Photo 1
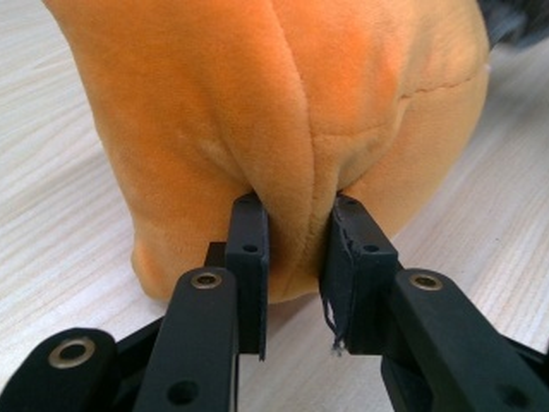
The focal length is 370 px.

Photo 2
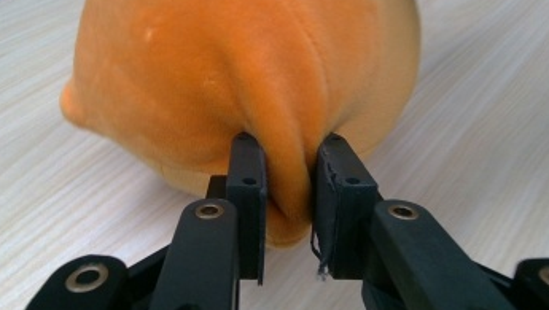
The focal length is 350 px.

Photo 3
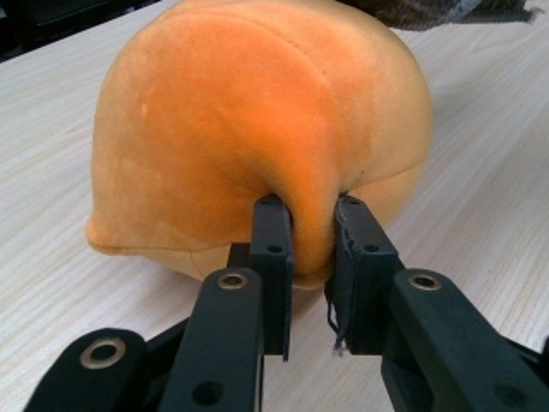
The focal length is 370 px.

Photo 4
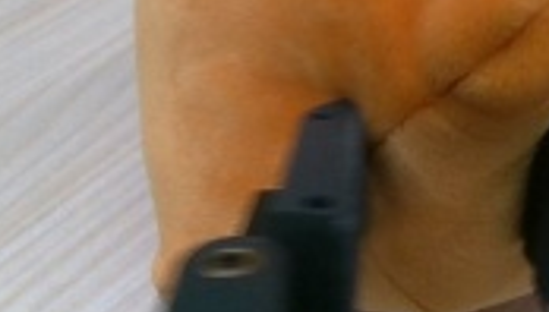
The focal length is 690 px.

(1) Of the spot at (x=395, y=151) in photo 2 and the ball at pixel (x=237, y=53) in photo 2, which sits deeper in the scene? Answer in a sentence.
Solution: That's the spot at (x=395, y=151) in photo 2.
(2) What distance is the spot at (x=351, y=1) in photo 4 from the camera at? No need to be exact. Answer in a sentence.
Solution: The spot at (x=351, y=1) in photo 4 sits about 9 cm away.
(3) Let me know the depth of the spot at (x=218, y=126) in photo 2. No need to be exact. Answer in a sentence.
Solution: I'd say 10 cm.
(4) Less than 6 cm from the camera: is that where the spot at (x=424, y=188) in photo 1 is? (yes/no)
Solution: no
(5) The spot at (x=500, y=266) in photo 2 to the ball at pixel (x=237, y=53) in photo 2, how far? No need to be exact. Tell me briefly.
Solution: Approximately 13 cm.
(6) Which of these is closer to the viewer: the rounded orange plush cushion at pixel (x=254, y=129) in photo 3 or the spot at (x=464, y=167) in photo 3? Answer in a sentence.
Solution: The rounded orange plush cushion at pixel (x=254, y=129) in photo 3 is nearer.
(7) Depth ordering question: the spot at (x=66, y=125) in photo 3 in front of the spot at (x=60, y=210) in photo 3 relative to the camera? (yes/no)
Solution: no
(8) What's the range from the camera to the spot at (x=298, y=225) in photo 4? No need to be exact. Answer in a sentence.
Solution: I'd say 7 cm.
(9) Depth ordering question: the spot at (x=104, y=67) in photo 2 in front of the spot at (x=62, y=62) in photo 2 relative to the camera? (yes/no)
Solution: yes
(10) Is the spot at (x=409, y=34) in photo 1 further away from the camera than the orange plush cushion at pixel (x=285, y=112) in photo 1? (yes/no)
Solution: yes
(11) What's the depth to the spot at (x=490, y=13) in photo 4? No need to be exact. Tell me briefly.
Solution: Maybe 8 cm.
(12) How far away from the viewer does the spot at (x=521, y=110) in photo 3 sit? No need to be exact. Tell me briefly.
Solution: Roughly 25 cm from the viewpoint.
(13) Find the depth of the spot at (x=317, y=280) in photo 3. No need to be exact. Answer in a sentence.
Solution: It's about 10 cm away.
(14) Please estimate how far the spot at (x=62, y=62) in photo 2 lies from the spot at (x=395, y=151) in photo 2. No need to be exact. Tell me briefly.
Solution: Just about 24 cm.
